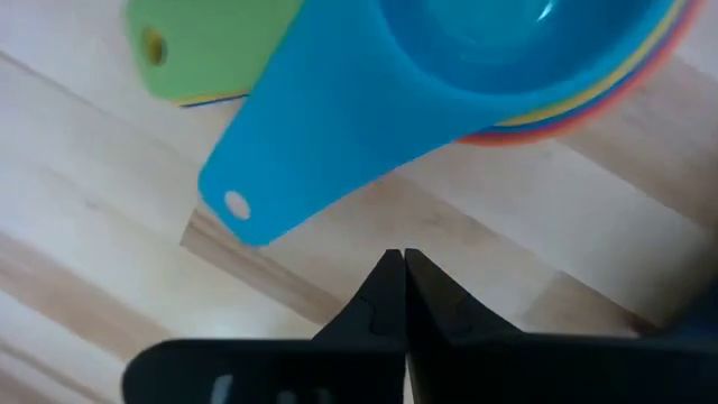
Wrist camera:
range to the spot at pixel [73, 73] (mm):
165
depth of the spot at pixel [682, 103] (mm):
133
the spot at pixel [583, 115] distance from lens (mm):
139
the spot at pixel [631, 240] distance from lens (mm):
150
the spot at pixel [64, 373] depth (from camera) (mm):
224
